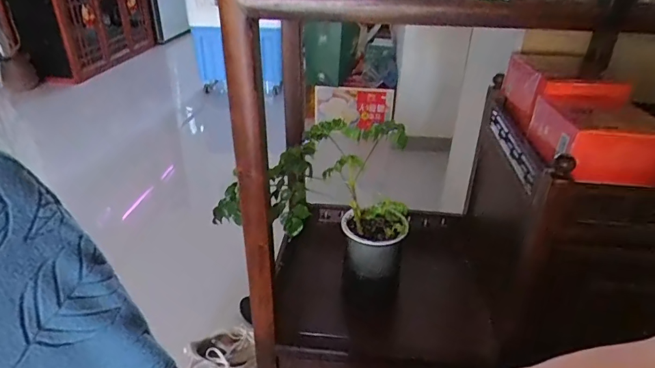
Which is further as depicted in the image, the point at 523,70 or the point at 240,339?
the point at 240,339

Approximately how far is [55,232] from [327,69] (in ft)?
6.76

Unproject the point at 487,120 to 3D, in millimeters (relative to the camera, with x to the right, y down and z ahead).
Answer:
(280, -112, 763)

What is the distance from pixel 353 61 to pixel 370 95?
0.32 metres

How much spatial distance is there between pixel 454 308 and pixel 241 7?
640mm

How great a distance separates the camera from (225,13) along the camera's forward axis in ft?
1.39

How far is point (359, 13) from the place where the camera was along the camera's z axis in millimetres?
423

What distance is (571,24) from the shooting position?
41.5cm

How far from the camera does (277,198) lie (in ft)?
2.16

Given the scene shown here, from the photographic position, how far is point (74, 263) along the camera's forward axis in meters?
0.40

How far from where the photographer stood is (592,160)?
0.52 metres

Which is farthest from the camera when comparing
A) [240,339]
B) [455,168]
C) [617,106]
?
[455,168]

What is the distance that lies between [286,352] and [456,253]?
1.368 ft

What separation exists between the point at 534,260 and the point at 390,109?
2143 mm

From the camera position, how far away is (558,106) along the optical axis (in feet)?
2.05

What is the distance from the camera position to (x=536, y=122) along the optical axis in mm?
639

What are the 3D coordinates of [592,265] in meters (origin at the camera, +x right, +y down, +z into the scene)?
(0.335, 0.102, 0.551)

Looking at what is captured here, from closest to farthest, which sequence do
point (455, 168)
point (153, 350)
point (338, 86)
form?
point (153, 350) < point (455, 168) < point (338, 86)

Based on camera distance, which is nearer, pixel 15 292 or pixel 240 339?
pixel 15 292

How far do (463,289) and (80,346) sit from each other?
0.63 metres

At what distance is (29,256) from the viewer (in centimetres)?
36.8

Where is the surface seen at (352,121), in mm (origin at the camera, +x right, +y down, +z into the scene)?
(152, -381, 2661)

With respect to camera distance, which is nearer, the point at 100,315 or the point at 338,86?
the point at 100,315
